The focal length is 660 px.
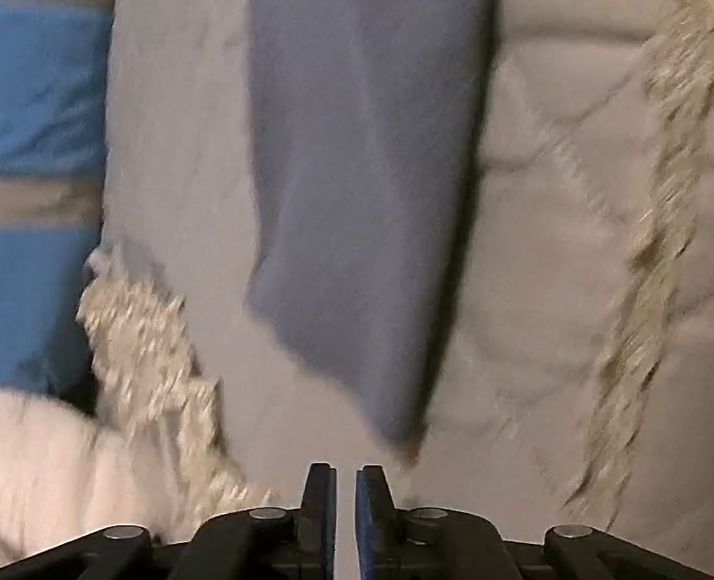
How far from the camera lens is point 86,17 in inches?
19.98

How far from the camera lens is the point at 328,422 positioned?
0.918 ft

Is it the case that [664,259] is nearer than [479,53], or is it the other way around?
[664,259]

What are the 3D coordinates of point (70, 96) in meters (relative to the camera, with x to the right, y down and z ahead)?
(-0.247, -0.172, 0.520)

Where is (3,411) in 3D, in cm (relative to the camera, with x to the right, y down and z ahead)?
(-30.4, 10.1, 50.3)

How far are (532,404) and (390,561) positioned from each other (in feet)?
0.365

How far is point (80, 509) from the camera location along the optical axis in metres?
0.431

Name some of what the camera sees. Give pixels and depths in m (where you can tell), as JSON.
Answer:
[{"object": "quilted bed", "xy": [650, 178], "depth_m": 0.153}, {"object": "grey-blue garment", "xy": [368, 90]}]

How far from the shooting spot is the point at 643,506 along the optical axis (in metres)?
0.165

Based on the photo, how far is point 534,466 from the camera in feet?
0.631

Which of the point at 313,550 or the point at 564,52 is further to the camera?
the point at 564,52

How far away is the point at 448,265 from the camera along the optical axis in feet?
0.694

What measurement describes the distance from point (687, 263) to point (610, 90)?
0.049m

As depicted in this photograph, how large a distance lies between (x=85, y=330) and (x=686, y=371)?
1.689 feet

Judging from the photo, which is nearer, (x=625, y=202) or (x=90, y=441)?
(x=625, y=202)

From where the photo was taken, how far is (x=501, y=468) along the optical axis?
0.667 ft

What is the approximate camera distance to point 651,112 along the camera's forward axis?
0.494 feet

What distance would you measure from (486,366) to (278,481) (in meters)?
0.152
